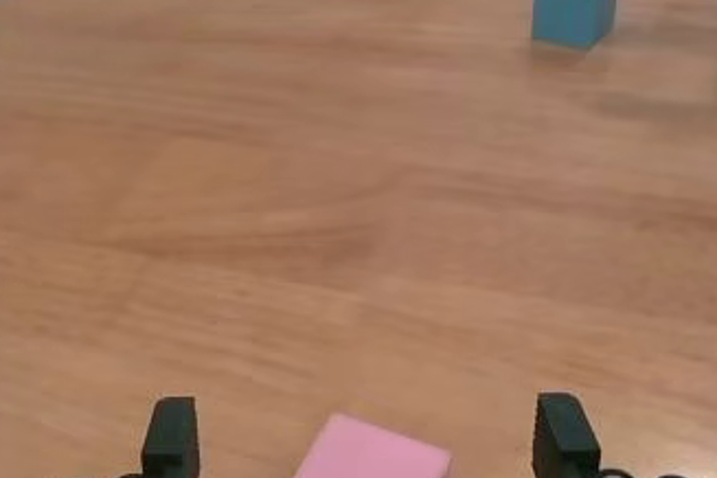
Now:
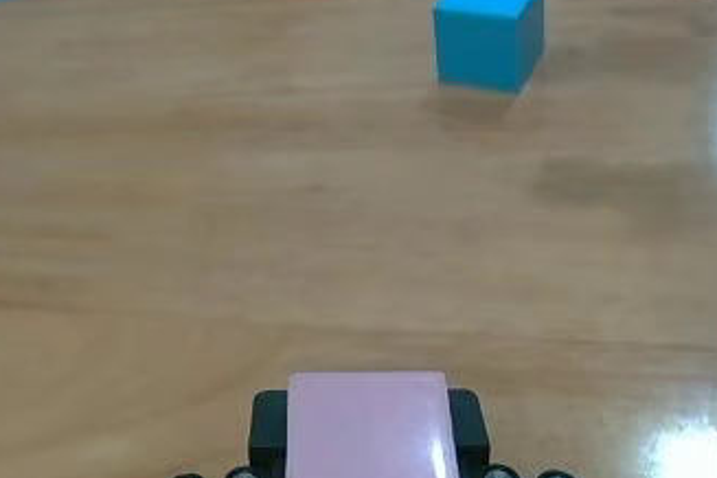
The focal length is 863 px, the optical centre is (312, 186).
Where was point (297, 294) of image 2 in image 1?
[418, 149]
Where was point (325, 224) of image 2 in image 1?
[440, 113]
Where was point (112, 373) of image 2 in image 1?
[288, 179]
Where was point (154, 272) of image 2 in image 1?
[316, 128]
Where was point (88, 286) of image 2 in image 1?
[269, 131]
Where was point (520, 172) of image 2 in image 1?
[585, 96]
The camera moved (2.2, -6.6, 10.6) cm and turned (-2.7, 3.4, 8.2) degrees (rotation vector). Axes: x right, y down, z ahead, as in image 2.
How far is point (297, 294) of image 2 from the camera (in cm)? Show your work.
Same point in image 1: (418, 149)
Lens distortion: small
With the camera's turn undone = (418, 149) rotated by (2.7, -3.4, -8.2) degrees = (358, 97)
Disparity in y = 97 - 294 = -197 px
Pixels from centre = 97 - 186 = -89 px
Depth = (focal length * move down - pixels from centre * move ahead) / disparity = (863 * (-6.6) - (-89) * 10.6) / (-197) = (-5695.8 - (-943.4)) / (-197) = -4752.4 / (-197) = 24.1 cm
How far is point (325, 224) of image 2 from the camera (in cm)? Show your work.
Same point in image 1: (440, 113)
Lens distortion: small
With the camera's turn undone = (440, 113) rotated by (2.7, -3.4, -8.2) degrees = (374, 59)
Disparity in y = 59 - 224 = -165 px
Pixels from centre = 59 - 186 = -127 px
Depth = (focal length * move down - pixels from centre * move ahead) / disparity = (863 * (-6.6) - (-127) * 10.6) / (-165) = (-5695.8 - (-1346.2)) / (-165) = -4349.6 / (-165) = 26.4 cm
